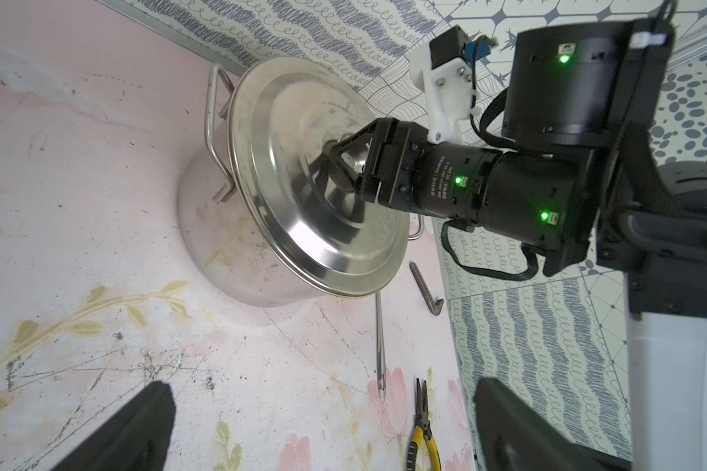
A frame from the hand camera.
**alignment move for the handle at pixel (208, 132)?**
Left by 91 mm, then up by 32 mm

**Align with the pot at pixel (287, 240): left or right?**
Left

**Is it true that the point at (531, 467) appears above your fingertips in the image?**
No

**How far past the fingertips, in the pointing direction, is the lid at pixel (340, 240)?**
211 mm

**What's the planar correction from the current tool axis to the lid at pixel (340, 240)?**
Right by 17 mm, then down by 73 mm

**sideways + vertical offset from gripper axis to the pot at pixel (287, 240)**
Left by 32 mm, then down by 55 mm

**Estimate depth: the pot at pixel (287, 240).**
281 mm

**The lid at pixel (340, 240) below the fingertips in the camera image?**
No

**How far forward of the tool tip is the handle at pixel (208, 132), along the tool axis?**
190 mm

